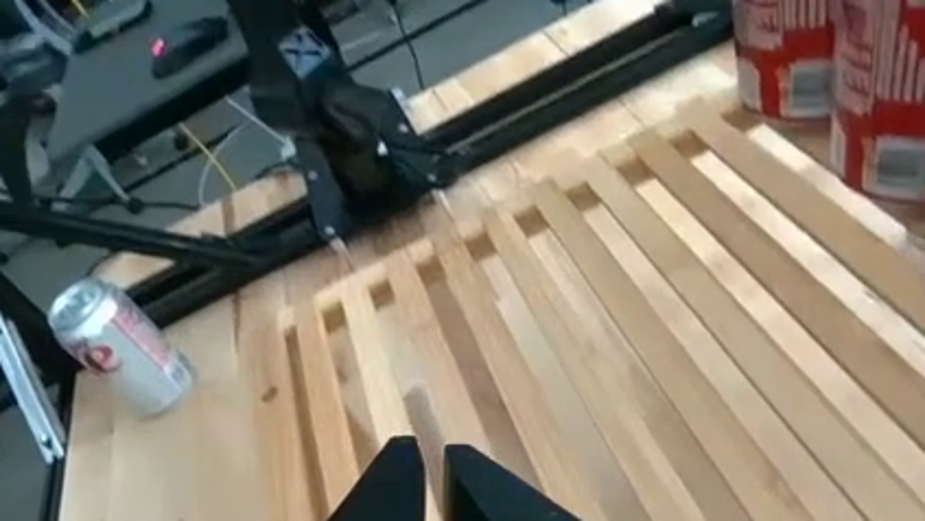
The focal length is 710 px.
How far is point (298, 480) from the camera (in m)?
0.298
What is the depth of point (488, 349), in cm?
30.4
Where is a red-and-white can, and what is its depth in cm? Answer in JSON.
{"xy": [797, 36], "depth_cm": 27.6}
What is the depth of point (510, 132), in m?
0.672
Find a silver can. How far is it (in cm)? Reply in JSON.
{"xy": [112, 338], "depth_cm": 57.1}
